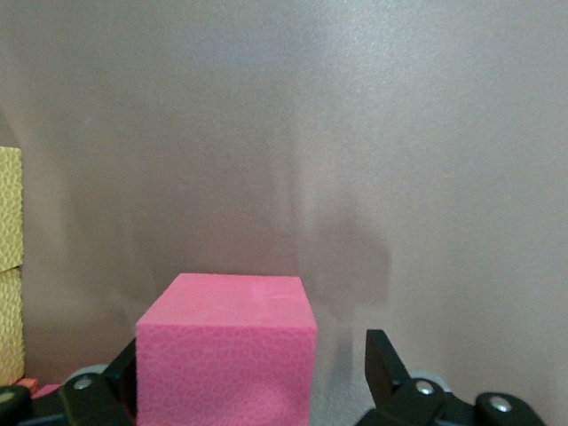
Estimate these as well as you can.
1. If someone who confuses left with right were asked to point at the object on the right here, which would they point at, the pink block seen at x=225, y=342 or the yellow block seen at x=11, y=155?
The yellow block.
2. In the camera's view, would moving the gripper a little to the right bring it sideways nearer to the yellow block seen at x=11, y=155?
No.
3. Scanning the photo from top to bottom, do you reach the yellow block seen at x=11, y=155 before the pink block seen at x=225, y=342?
Yes.
